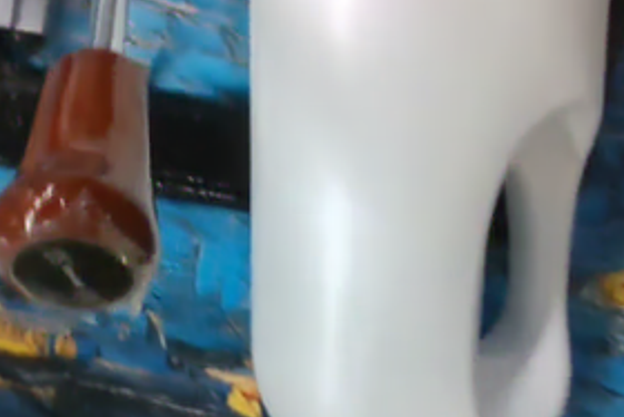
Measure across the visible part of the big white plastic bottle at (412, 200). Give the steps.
Real size: about 12.4 cm
Endpoints: (252, 200), (573, 200)
Size in the image = 573 - 252 = 321 px
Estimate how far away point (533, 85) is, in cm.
32.9
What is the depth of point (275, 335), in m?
0.368
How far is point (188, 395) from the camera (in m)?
0.451
